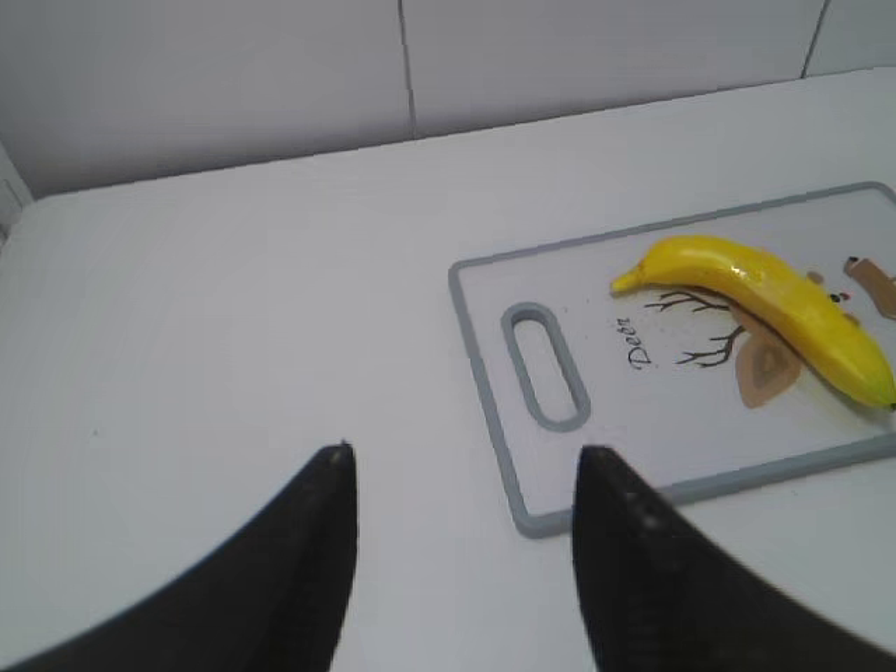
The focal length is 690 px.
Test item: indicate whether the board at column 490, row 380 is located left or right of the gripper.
right
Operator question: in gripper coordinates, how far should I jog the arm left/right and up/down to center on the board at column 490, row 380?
right 2.3 centimetres, down 13.2 centimetres
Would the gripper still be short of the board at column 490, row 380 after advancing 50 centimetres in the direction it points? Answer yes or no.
no
